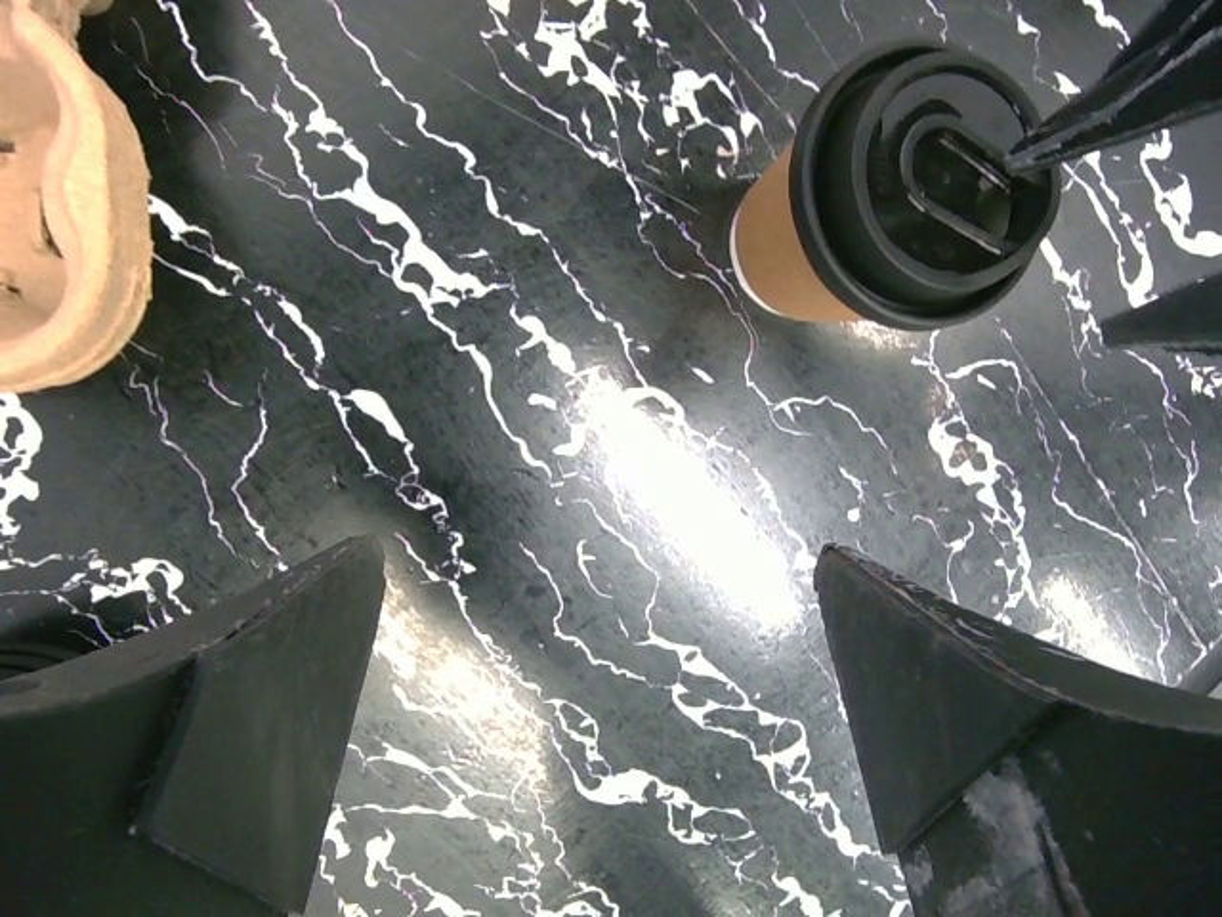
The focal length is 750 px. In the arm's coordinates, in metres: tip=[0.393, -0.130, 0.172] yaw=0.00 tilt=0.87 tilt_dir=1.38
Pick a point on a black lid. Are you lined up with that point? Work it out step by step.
Black lid: at (919, 228)
Where the gripper would land, going straight down: (521, 504)
Offset right in the picture ≈ 0.107 m
Offset up in the picture ≈ 0.090 m
Picture right, in the arm's axes = (cos(yaw), sin(yaw)) = (cos(0.00), sin(0.00)) = (1.000, 0.000)
Picture up, in the arm's axes = (-sin(yaw), cos(yaw)) = (0.000, 1.000)
Move = offset right · picture right + offset up · picture up = 0.107 · (1.000, 0.000) + 0.090 · (0.000, 1.000) = (0.107, 0.090) m
New position = tip + move = (0.393, -0.130) + (0.107, 0.090) = (0.500, -0.040) m
Length of the move = √(0.107² + 0.090²) = 0.140 m
Lined up (within 0.02 m)? 0.140 ≥ 0.02, so no
